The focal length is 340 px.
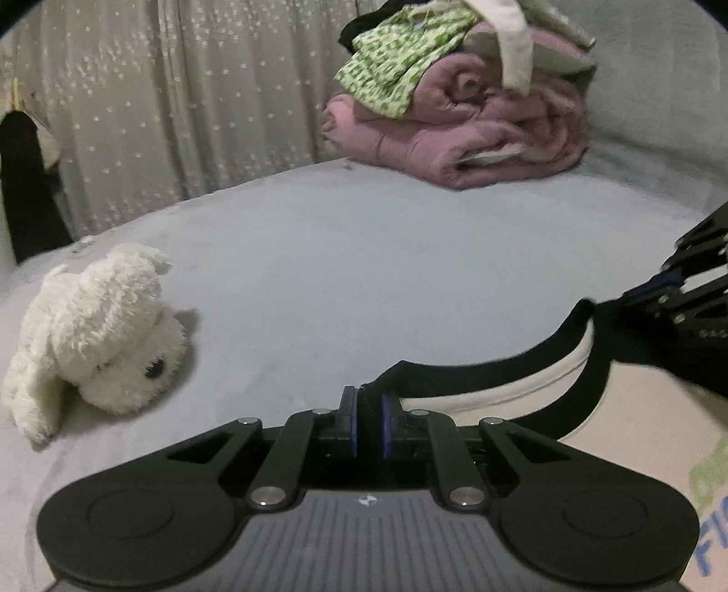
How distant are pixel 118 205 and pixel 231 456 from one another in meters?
2.27

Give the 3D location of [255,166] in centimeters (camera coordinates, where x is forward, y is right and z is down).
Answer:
(188.2, -69.6, -91.9)

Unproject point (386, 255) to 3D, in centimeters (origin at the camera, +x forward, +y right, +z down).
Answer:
(40.6, 2.2, -7.3)

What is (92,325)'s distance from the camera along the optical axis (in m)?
0.19

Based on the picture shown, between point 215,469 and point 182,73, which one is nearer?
point 215,469

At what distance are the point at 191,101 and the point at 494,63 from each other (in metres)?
1.77

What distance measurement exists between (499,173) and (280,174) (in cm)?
72.3

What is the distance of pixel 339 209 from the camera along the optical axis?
0.59m

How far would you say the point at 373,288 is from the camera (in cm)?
34.1

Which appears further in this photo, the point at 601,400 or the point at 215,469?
the point at 601,400

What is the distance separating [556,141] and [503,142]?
0.643 feet

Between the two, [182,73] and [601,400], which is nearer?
[601,400]

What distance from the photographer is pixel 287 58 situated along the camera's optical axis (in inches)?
62.77

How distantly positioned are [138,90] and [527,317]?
226.3 cm

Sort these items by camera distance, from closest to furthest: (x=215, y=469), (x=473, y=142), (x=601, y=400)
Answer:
(x=215, y=469), (x=601, y=400), (x=473, y=142)

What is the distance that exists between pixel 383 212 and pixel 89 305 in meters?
0.46

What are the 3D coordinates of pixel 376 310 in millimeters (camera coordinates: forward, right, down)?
(308, 8, -4)

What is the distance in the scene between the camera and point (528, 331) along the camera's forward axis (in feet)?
0.84

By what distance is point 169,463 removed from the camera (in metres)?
0.06

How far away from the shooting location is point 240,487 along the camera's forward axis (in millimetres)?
68

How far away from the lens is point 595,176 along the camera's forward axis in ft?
2.15

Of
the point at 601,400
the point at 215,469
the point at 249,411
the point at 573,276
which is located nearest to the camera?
the point at 215,469

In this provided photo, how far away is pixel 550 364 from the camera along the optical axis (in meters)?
0.19
